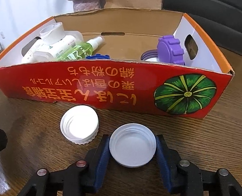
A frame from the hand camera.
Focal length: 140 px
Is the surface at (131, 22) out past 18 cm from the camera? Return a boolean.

True

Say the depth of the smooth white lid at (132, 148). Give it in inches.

About 4.3 in from the camera.

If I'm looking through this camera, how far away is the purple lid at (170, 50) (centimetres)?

Around 15.4 cm.

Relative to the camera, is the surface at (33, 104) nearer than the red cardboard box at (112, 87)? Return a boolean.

False

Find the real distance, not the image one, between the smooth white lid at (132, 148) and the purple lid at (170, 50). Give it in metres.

Just about 0.124 m.

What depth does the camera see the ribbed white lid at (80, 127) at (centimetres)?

The ribbed white lid at (80, 127) sits about 12.5 cm away.

